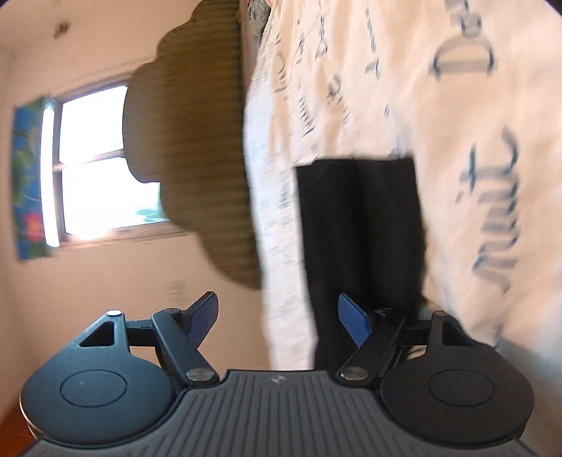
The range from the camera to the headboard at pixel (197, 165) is 1.37 meters.
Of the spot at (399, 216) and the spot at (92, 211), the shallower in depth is the spot at (399, 216).
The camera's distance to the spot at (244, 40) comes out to 1.28 meters.
